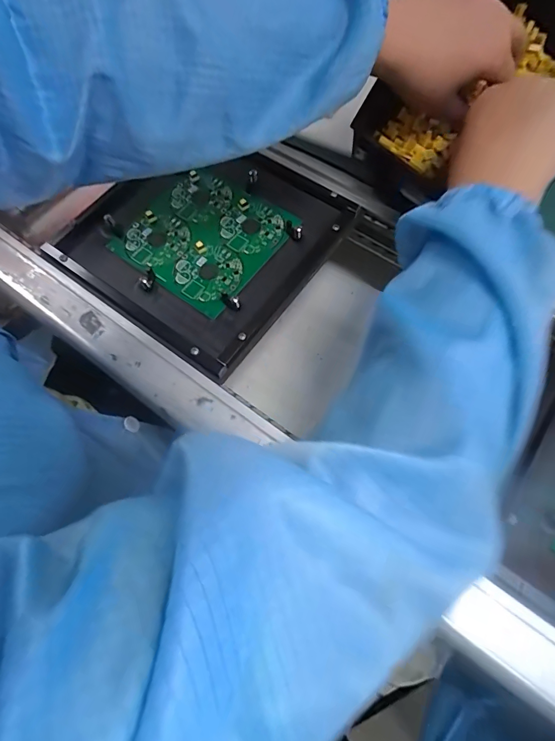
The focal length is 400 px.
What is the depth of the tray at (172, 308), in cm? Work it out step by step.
Endpoints: (268, 157), (137, 326)
Real span ≈ 21.6 cm
Apparent span = √((268 − 137)² + (326 − 157)²) = 214 px
Distance = focal length × real span ÷ apparent span = 400 × 21.6 ÷ 214 = 40.4 cm
